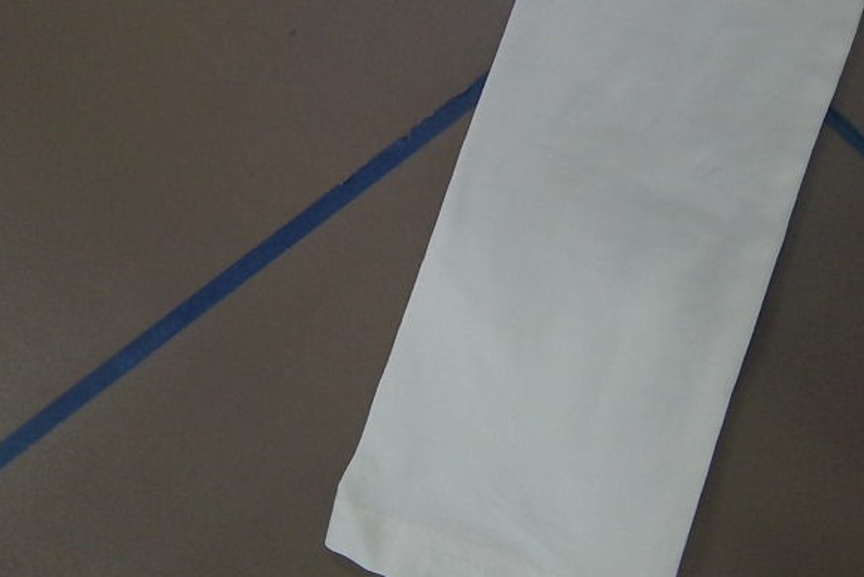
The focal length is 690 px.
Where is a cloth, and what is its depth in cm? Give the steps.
Pixel: (523, 479)
Opposite edges: (451, 180), (766, 286)
Span in the image = √((766 - 451)² + (286 - 180)²) = 332 px
True span ≈ 12.6 cm
Distance = focal length × true span / span in the image = 690 × 12.6 / 332 = 26.2 cm
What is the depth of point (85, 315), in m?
0.287
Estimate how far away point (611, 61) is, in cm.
28.4
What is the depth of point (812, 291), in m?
0.250
